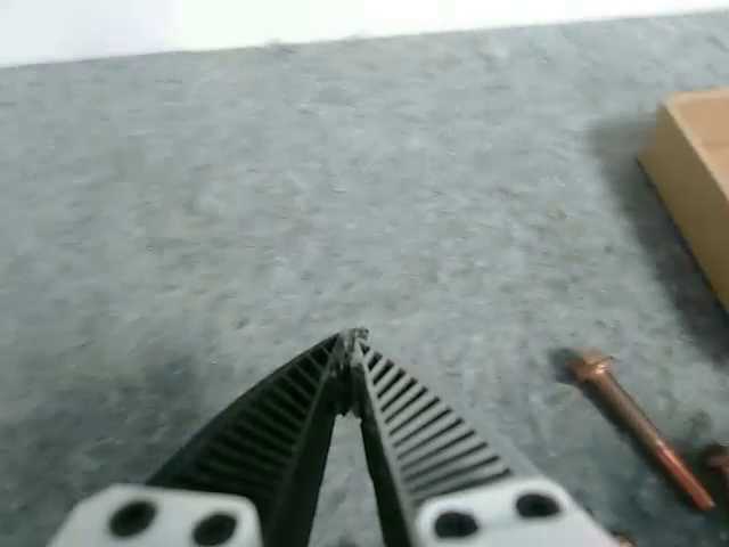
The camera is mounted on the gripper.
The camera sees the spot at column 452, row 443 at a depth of 8.9 cm.
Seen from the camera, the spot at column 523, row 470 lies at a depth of 8.3 cm.
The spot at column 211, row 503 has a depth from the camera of 7.3 cm.
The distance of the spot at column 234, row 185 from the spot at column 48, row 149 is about 13.2 cm.
